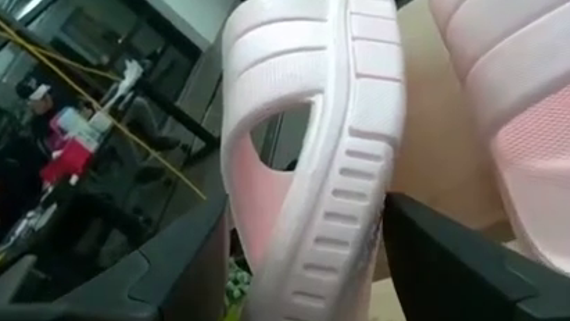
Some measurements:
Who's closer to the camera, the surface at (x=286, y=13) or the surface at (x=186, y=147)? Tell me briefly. The surface at (x=286, y=13) is in front.
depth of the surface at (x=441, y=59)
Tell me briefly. 0.24 metres from the camera.
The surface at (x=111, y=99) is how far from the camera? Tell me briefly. About 2.81 metres from the camera.
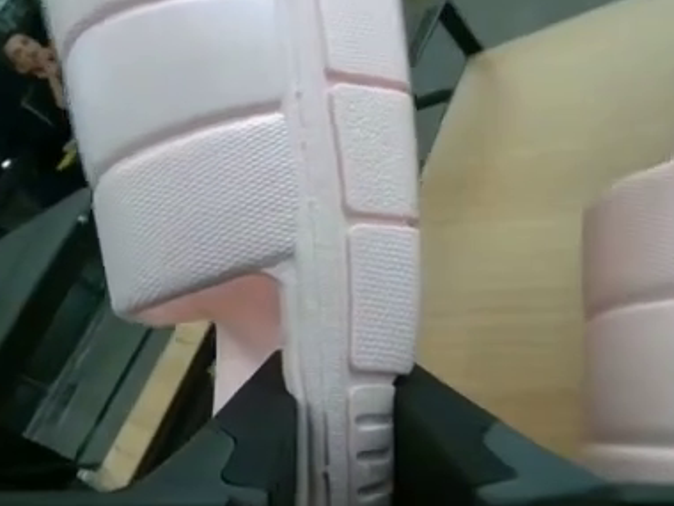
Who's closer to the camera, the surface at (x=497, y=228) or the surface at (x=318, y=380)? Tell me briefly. The surface at (x=318, y=380) is in front.
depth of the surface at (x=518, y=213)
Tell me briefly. 0.22 metres from the camera.
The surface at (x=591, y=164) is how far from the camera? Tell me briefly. About 0.21 metres from the camera.
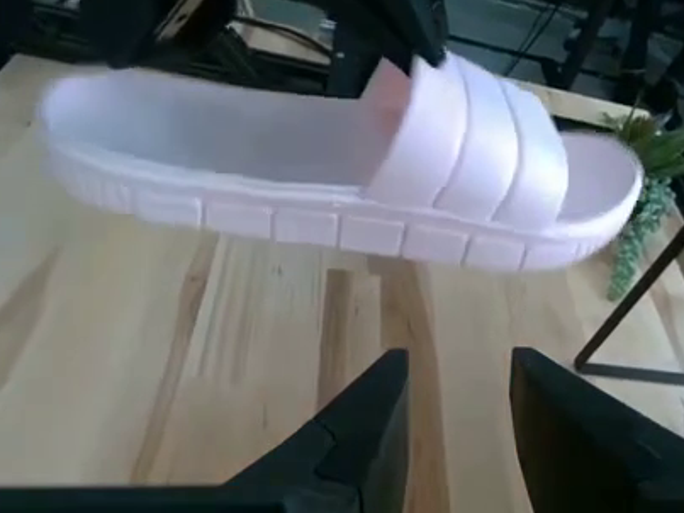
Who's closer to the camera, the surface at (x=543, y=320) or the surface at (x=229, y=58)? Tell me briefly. The surface at (x=543, y=320) is in front.
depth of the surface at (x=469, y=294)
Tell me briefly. 0.46 metres from the camera.
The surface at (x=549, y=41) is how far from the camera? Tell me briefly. About 3.01 metres from the camera.
